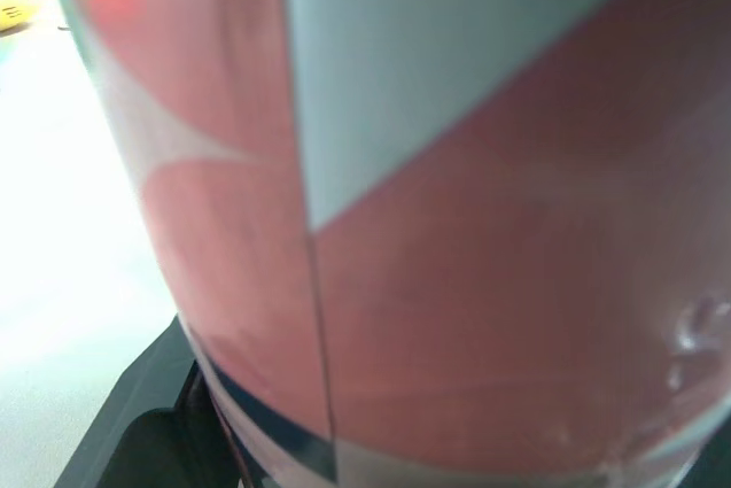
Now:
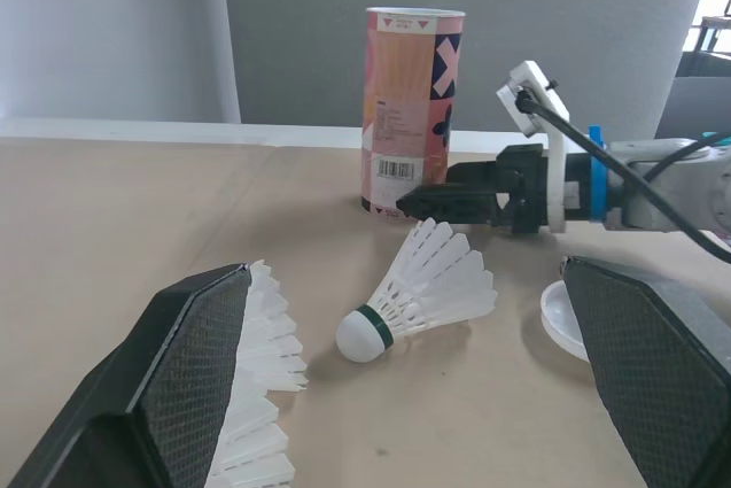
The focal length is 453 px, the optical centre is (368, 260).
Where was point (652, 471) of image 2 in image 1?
on the gripper
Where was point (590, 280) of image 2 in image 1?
on the gripper
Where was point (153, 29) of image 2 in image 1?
out of view
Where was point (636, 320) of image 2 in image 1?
on the gripper
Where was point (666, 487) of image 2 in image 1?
on the gripper
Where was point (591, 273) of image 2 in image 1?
on the gripper
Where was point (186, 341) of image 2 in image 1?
on the gripper
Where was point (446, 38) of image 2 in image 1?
out of view
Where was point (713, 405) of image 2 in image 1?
on the gripper
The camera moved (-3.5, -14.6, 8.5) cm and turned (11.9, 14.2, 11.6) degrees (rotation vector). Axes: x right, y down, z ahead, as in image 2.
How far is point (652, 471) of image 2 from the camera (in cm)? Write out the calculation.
Match in image 1: it moves with the camera, so can't triangulate
Depth by eye ≈ 6.9 cm
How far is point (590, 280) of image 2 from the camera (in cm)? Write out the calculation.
Match in image 1: it moves with the camera, so can't triangulate
Depth by eye ≈ 9.0 cm
